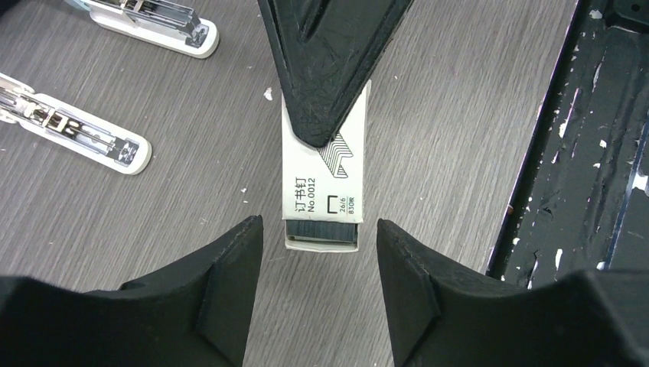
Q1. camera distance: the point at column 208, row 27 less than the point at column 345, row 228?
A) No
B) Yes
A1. A

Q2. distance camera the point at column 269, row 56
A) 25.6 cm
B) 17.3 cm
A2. A

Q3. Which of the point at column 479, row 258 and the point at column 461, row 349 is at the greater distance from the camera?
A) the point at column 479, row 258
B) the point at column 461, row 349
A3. A

